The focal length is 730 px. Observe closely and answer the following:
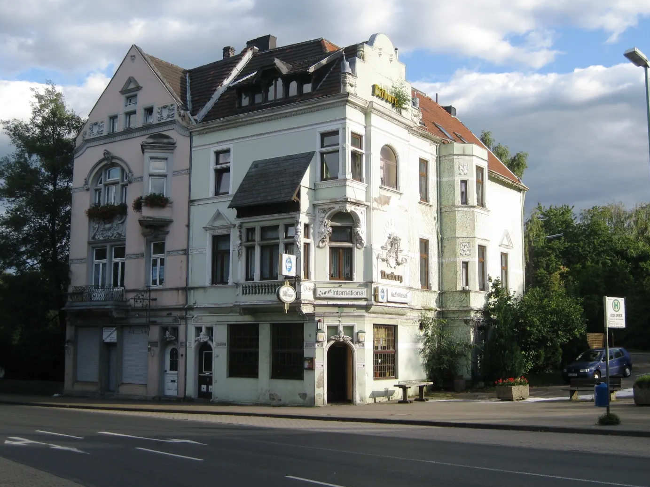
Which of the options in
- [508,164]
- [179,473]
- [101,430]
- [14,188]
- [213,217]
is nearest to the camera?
[179,473]

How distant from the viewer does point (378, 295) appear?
28700mm

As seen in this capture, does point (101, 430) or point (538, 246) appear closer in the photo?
point (101, 430)

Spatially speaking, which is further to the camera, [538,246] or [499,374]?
[538,246]

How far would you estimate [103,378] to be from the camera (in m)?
35.5

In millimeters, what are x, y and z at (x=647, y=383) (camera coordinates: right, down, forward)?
(10523, 4585, 23979)

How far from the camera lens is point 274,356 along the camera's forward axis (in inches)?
1160

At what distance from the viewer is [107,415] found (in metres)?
25.4

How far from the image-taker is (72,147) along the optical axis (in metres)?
41.5

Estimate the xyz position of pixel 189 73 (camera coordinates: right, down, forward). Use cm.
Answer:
(-704, -883, 3816)

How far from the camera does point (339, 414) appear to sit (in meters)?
24.3

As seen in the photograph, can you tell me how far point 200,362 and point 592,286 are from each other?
3995 centimetres

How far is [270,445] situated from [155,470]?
4120 mm

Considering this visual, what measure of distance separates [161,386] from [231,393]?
439 cm

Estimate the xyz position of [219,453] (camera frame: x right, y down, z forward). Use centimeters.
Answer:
(-204, 406, 1422)

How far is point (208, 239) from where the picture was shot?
1260 inches

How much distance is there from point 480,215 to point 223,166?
12.3 meters

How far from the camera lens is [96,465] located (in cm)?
1273

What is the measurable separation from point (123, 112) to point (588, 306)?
3902 centimetres

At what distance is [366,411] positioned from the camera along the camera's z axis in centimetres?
2542

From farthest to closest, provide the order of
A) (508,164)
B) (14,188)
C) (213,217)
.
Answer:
(508,164) > (14,188) > (213,217)

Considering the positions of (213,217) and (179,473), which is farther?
(213,217)

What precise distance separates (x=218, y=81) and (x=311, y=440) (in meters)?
22.7
